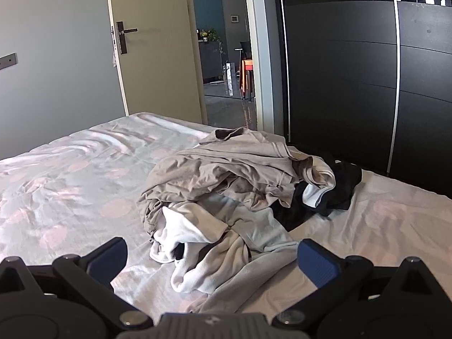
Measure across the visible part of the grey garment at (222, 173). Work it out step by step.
Physical span ≈ 29.6 cm
Edge pixels: (143, 190), (311, 155)
Span in the image = √((311 - 143)² + (190 - 155)²) = 172 px
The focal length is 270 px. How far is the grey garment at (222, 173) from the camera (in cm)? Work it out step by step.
Depth = focal length · physical span / span in the image = 270 · 29.6 / 172 = 46.5 cm
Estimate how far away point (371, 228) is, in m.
0.39
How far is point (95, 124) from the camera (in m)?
1.91
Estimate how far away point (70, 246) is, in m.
0.44
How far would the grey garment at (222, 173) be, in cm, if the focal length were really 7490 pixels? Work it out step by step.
Depth = focal length · physical span / span in the image = 7490 · 29.6 / 172 = 1289.0 cm
